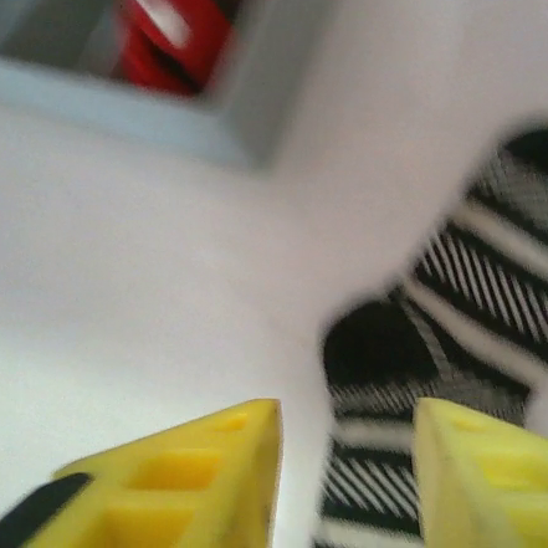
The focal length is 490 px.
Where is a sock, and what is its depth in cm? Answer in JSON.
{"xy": [472, 329], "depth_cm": 22.9}
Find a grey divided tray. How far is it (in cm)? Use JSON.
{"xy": [30, 14], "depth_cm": 24.0}
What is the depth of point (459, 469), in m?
0.066
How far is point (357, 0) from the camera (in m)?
0.291
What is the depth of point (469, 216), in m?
0.246
